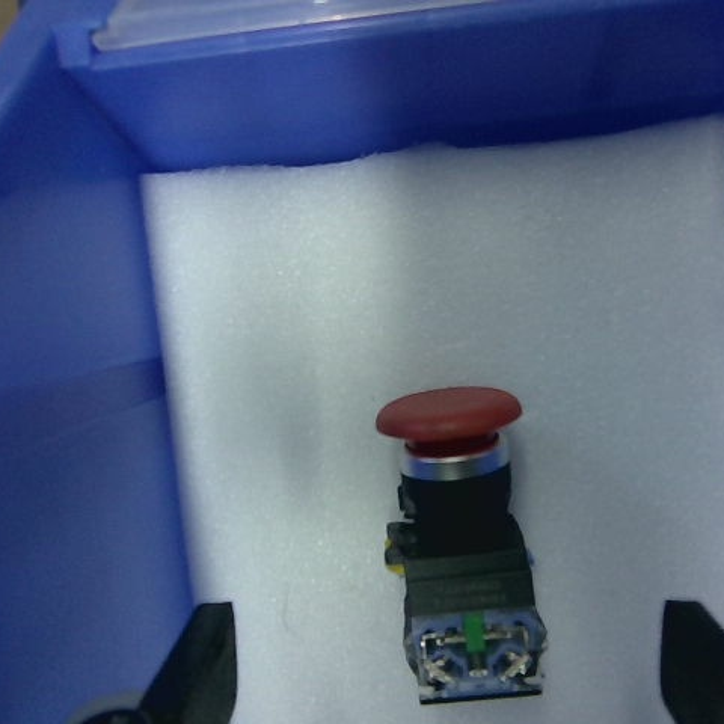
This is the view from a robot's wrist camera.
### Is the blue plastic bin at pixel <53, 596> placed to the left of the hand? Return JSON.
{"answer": true}

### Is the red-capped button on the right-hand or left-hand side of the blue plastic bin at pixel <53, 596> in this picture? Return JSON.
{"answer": "right"}

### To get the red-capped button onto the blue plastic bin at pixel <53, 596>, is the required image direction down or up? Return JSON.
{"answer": "down"}

